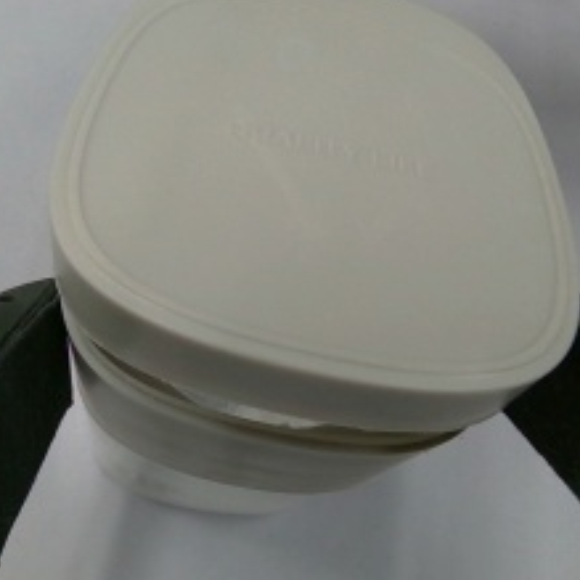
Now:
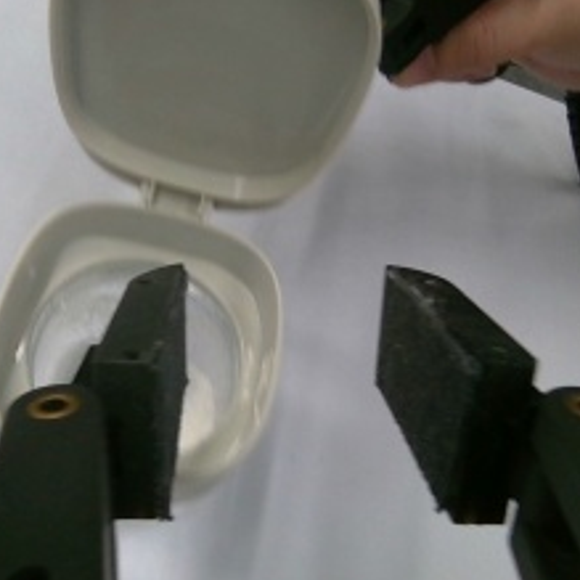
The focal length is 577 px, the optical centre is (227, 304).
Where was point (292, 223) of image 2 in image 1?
hidden
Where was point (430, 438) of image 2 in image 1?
on the gripper
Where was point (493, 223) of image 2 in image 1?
out of view
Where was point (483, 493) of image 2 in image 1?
on the gripper
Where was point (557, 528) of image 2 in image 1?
on the gripper
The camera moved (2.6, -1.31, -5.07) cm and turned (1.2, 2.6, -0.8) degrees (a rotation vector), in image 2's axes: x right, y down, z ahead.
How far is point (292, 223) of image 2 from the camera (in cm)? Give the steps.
Match in image 1: hidden, so can't triangulate
Depth by eye ≈ 30.0 cm
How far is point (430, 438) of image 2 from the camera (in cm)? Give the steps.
Match in image 1: it moves with the camera, so can't triangulate
Depth by eye ≈ 8.7 cm
